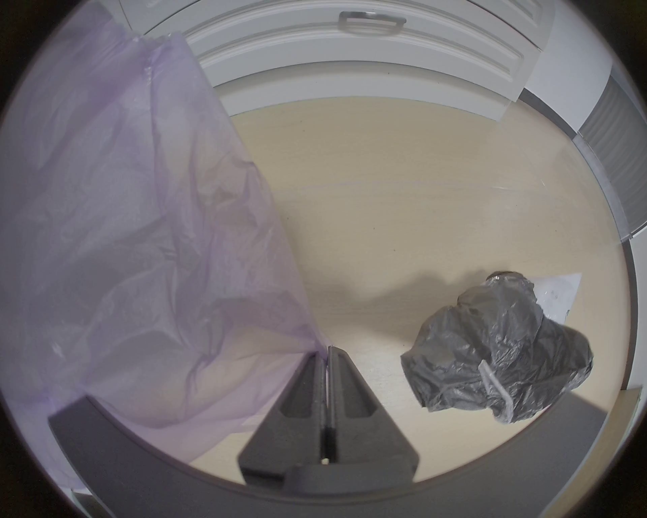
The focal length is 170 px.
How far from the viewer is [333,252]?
0.582 ft

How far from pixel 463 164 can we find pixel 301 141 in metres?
0.261

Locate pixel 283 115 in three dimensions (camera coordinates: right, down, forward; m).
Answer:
(-0.075, -0.271, 0.268)

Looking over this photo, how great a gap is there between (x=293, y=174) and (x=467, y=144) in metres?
0.320

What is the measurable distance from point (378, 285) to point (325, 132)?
24.7 cm

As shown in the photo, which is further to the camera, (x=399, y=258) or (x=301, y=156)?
(x=301, y=156)

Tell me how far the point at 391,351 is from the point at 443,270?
10.0 cm

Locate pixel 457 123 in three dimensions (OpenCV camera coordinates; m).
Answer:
(0.282, -0.285, 0.252)

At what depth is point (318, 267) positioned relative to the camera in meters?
0.174

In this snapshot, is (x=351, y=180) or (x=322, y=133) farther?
(x=322, y=133)

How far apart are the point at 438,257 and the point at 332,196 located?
13.9 cm

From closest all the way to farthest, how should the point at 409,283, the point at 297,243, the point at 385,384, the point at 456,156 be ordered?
the point at 385,384 < the point at 409,283 < the point at 297,243 < the point at 456,156

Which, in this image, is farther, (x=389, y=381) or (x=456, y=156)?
(x=456, y=156)

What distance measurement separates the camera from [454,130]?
242 mm

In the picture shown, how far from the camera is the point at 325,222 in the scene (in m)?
0.190

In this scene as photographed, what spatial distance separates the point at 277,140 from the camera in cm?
24.4

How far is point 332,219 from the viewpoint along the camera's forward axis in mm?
190

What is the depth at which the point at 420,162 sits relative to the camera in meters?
0.212

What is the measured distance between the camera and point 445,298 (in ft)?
0.500

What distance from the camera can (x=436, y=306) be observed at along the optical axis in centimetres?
15.1

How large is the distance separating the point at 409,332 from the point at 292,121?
0.359m

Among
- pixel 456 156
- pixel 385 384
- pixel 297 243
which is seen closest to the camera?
pixel 385 384

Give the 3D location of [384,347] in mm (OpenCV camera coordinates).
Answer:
(55, 80, 144)
